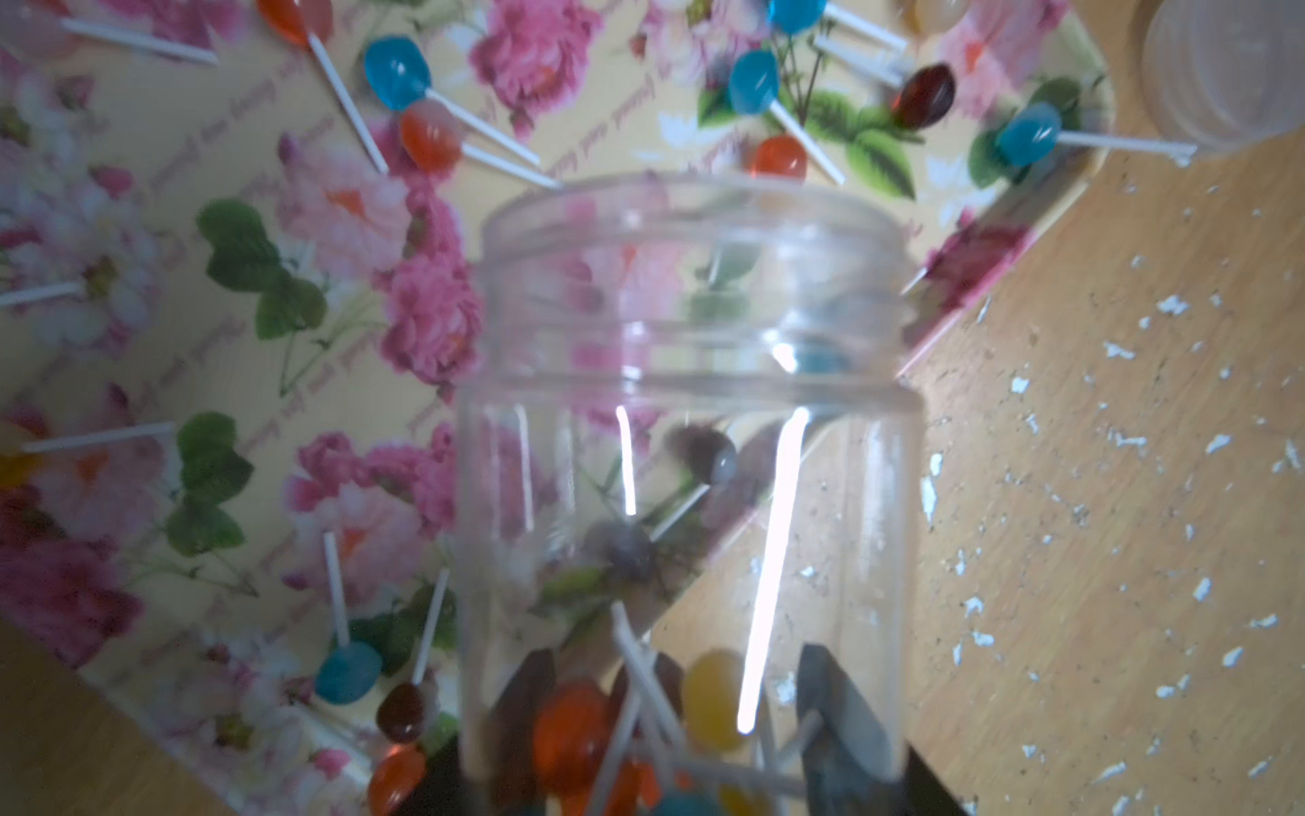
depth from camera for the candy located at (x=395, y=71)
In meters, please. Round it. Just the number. 0.11
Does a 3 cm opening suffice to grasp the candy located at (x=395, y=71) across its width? yes
